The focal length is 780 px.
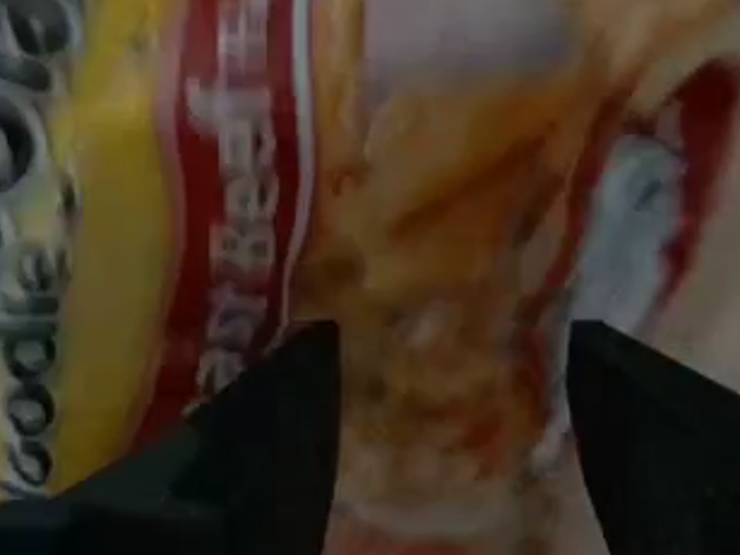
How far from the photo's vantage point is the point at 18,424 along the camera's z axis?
0.100m

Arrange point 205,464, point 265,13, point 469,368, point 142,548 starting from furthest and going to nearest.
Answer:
point 469,368 > point 265,13 > point 205,464 > point 142,548

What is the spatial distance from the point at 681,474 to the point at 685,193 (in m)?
0.090

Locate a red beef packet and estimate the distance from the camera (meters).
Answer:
(416, 150), 0.093 meters

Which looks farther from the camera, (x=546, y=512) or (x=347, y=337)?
(x=546, y=512)

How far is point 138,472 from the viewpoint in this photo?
0.066 meters

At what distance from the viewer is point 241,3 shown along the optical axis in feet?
0.289

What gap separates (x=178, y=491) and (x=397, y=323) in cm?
5.0

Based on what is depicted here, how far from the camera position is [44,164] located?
0.092 meters

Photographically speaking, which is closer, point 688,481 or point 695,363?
point 688,481

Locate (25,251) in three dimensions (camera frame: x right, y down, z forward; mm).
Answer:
(-41, -3, 94)

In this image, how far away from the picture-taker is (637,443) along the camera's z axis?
0.275 ft

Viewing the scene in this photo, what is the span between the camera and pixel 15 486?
0.334ft

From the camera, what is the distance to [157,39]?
89 millimetres

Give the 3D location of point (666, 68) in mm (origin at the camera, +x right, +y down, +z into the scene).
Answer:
(37, -26, 95)

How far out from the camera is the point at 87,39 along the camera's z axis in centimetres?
9.1

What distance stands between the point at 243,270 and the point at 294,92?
23 millimetres

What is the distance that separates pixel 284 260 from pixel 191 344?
16 mm
